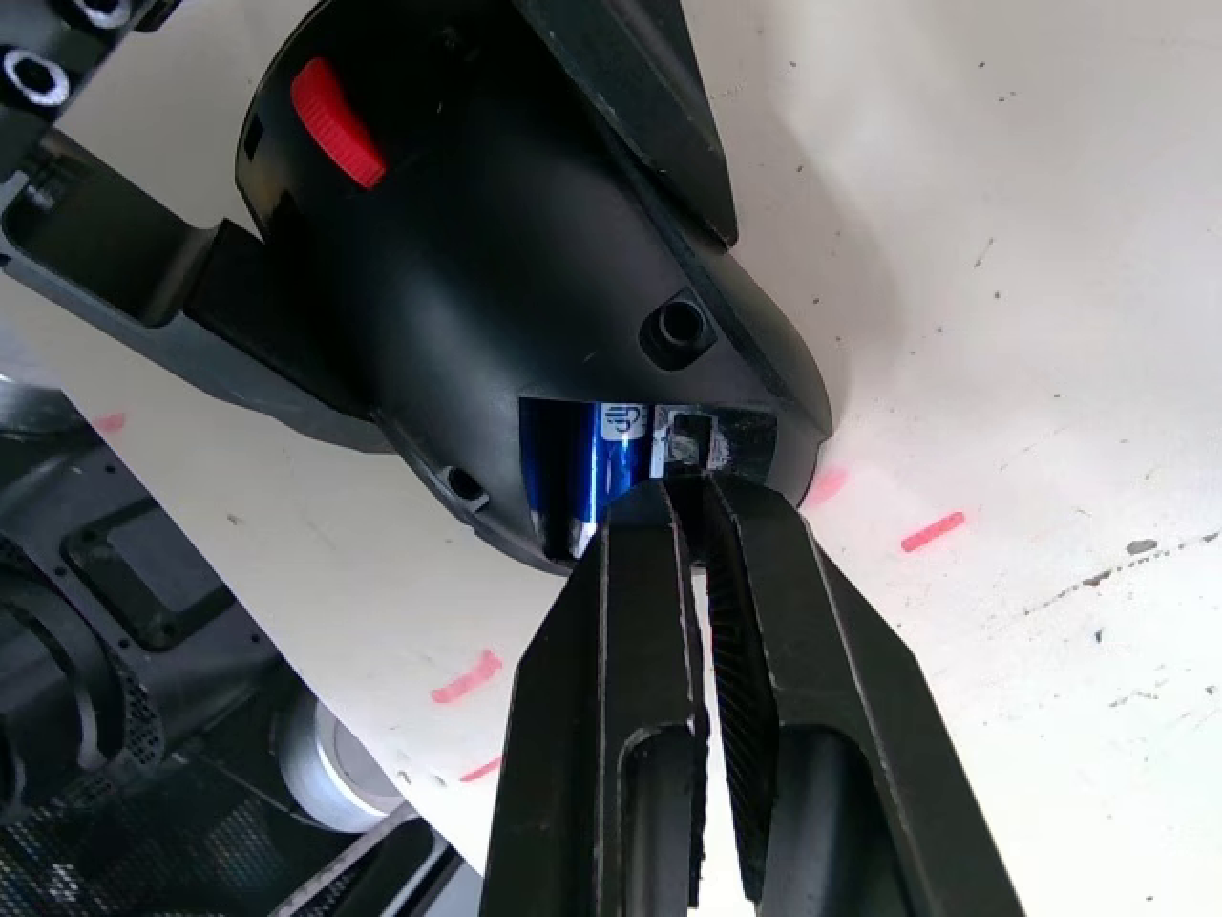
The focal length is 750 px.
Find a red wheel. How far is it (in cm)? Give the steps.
Pixel: (335, 115)
Endpoints: (302, 71), (371, 188)
Size in the image = √((371 - 302)² + (188 - 71)²) = 136 px
Real size ≈ 1.9 cm
Depth = focal length · real size / size in the image = 750 · 1.9 / 136 = 10.5 cm
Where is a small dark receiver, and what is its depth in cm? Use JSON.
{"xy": [694, 440], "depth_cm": 11.4}
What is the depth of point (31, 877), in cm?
59.2
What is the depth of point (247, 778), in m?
0.34
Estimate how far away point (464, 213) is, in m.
0.10
